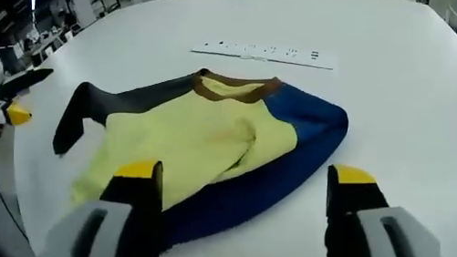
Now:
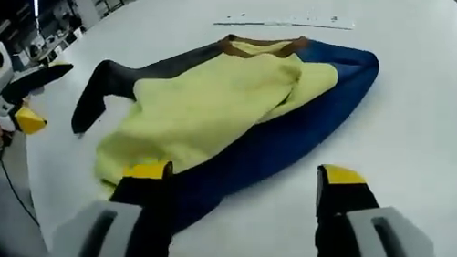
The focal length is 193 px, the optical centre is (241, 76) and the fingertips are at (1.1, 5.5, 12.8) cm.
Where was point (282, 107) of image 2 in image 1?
[235, 170]
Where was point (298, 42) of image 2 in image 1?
[270, 84]
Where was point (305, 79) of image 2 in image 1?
[261, 139]
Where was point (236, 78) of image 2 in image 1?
[198, 126]
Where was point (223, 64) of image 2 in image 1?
[190, 104]
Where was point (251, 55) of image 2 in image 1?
[218, 97]
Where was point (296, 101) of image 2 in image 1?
[250, 164]
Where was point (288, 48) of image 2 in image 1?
[257, 92]
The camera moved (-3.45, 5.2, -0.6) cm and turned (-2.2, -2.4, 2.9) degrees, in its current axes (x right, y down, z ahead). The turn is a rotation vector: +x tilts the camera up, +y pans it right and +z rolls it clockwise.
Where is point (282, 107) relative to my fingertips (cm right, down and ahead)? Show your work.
Same point in image 1: (235, 170)
Lens distortion: too large to triangulate
Depth by eye ≈ 16.5 cm
Right of the camera ≈ 3.6 cm
Down from the camera ≈ 2.8 cm
Offset = (right, down, depth) - fingertips = (3.6, 2.8, 16.5) - (1.1, 5.5, 12.8) = (2.5, -2.7, 3.7) cm
Between the fingers? no
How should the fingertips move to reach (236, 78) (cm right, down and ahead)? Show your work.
Same point in image 1: (198, 126)
Lens distortion: small
Without the rotation = (198, 126) rotated by (2.2, 2.4, -2.9) degrees = (209, 120)
Parallax in y = 120 - 78 = 42 px
Pixels from centre = 120 - 76 = 44 px
Depth = (focal length · move down - pixels from centre · move ahead) / parallax = (193 · 5.2 - 44 · (-0.6)) / 42 = (1003.6 - (-26.4)) / 42 = 1030 / 42 = 24.5 cm
Right of the camera = (x - centre x) · depth / focal length = (236 - 241) · 24.5 / 193 = -0.6 cm
Down from the camera = (y - centre y) · depth / focal length = (78 - 76) · 24.5 / 193 = 0.3 cm
Offset = (right, down, depth) - fingertips = (-0.6, 0.3, 24.5) - (1.1, 5.5, 12.8) = (-1.7, -5.2, 11.7) cm
Between the fingers? no
